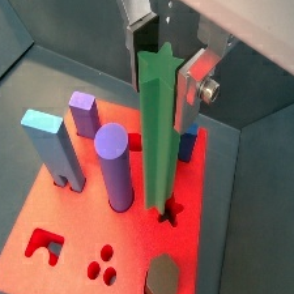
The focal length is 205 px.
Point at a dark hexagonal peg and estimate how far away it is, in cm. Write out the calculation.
Pixel: (161, 280)
Endpoints: (147, 277), (178, 282)
Apparent size = sqrt((178 - 147)^2 + (282 - 277)^2) = 31 px
Physical size: about 3.0 cm
Distance from the camera = focal length * physical size / apparent size = 205 * 3.0 / 31 = 19.8 cm
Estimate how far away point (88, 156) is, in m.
0.304
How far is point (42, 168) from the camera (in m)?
0.292
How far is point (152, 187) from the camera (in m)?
0.213
